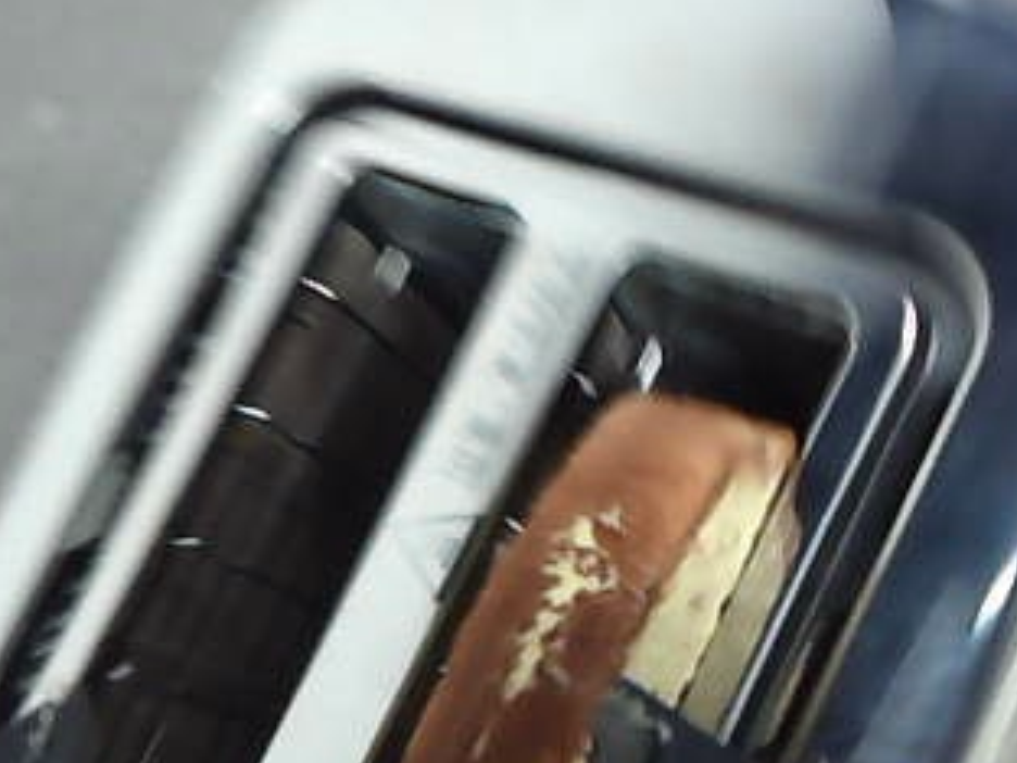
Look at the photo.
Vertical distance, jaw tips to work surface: 10.6 inches.
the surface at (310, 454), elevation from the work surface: 6.2 inches.
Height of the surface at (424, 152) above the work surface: 7.1 inches.
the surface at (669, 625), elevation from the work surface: 8.2 inches.
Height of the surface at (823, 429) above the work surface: 7.3 inches.
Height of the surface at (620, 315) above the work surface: 6.9 inches.
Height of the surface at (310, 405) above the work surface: 6.4 inches.
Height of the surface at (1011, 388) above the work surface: 7.2 inches.
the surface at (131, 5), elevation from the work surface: 0.0 inches.
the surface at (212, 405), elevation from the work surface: 7.0 inches.
